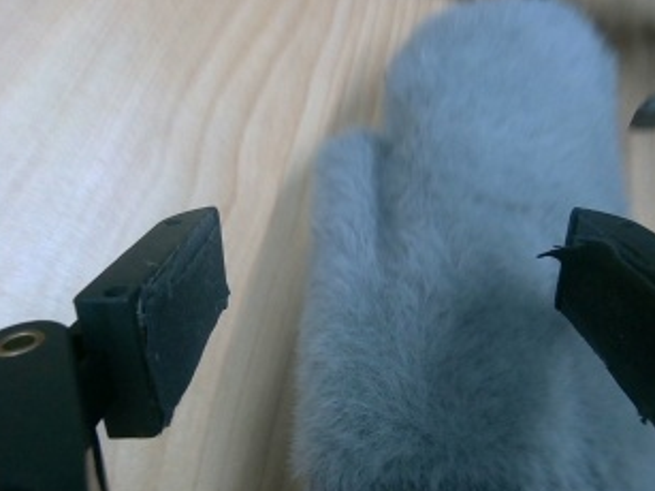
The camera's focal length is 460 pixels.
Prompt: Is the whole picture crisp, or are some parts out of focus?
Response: The picture is somewhat soft, and the far part of the scene looks blurry.

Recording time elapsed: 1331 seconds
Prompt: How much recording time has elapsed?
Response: 1331 seconds

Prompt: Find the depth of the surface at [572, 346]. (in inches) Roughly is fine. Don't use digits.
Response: Four inches.

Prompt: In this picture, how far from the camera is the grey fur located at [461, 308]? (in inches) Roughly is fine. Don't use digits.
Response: Four inches.

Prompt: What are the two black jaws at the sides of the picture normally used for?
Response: They are normally used to grip and hold objects so they can be picked up or moved.

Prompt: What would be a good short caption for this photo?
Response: Fuzzy grey mitten-shaped item between gripper jaws

